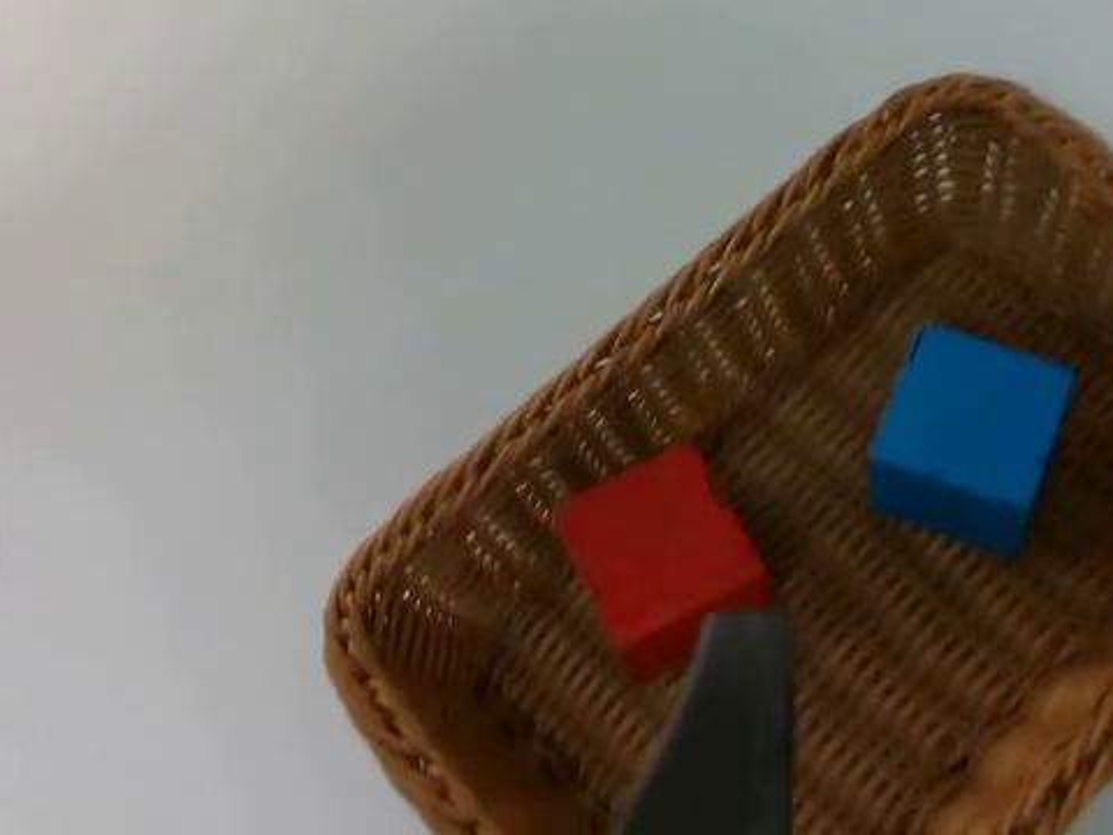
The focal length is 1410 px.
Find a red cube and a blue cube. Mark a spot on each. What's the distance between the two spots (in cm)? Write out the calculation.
Red cube: at (662, 555), depth ≈ 42.0 cm
Blue cube: at (970, 423), depth ≈ 42.7 cm
Offset across the image ≈ 10.1 cm
Depth offset = 42.7 - 42.0 = 0.7 cm
Distance = √(offset across the image² + depth offset²) = √(10.1² + 0.7²) = 10.1 cm
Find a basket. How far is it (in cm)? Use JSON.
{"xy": [975, 690], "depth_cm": 44.3}
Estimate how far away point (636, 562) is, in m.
0.421
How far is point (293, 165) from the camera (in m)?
0.576
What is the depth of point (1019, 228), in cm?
49.6
